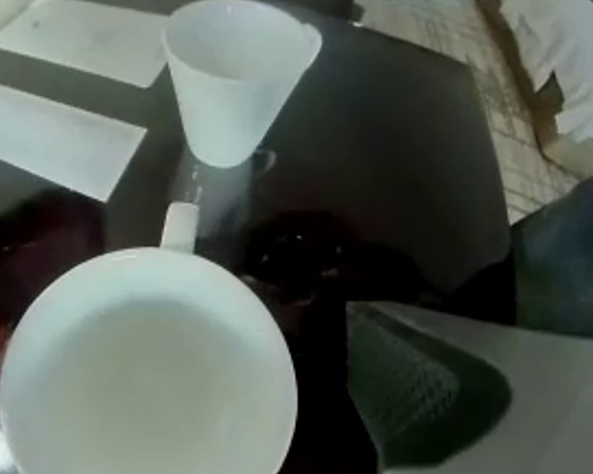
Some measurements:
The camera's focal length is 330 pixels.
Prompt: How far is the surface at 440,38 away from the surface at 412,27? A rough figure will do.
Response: 198 mm

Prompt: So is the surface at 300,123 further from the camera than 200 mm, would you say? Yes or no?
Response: yes

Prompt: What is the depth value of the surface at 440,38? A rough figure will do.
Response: 1917 mm

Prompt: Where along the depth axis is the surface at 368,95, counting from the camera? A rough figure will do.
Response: 313 mm

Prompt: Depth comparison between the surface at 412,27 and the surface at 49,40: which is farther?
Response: the surface at 412,27

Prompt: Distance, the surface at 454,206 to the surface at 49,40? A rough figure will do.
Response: 413 mm

